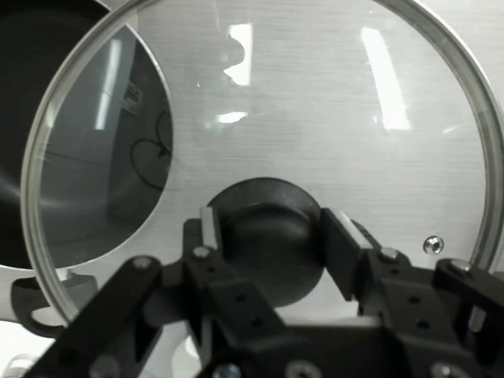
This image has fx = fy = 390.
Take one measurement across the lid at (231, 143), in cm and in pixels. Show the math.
Actual size ≈ 25.1 cm
Edge pixels: (24, 169), (500, 111)
Size in the image = sqrt((500 - 24)^2 + (169 - 111)^2) = 480 px
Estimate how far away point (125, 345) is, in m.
0.093
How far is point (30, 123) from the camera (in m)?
0.409
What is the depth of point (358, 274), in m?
0.132
